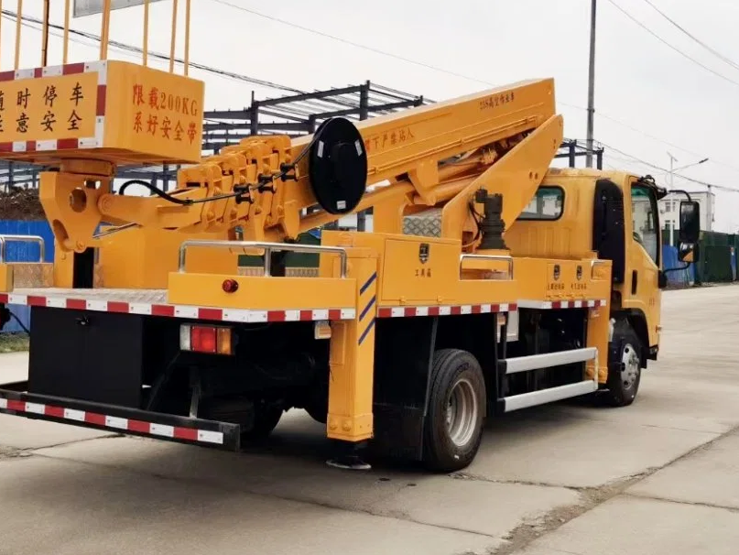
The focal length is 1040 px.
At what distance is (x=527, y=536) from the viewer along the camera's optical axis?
19.5ft

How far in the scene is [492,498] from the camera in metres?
6.81

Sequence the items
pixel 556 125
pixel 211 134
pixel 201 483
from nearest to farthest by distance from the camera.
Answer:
pixel 201 483
pixel 556 125
pixel 211 134

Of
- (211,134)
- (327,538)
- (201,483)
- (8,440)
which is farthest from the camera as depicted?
(211,134)

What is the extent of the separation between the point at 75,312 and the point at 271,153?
6.08ft

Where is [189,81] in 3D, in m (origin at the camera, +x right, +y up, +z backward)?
(-1.10, 1.19, -6.25)

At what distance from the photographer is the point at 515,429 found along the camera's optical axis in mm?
9599

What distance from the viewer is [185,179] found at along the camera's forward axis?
22.1 feet

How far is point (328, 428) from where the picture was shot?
6.13 meters

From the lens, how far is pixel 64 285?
673cm

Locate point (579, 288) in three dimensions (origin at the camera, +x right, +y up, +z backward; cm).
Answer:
(189, -9, -961)

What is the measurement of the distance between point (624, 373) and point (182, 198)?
19.4ft

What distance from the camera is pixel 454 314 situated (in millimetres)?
7238

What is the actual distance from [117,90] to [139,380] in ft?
5.42

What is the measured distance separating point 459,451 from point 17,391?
307 centimetres

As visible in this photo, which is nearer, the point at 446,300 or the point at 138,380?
the point at 138,380

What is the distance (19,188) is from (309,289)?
27644 millimetres

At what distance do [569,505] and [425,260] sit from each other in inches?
70.5

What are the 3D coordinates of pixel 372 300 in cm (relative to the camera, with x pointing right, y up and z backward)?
(1, -14, -625)

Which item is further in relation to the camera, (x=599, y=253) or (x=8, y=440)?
(x=599, y=253)

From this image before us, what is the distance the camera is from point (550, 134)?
33.9ft

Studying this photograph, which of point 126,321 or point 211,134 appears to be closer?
point 126,321

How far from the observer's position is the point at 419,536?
584 centimetres
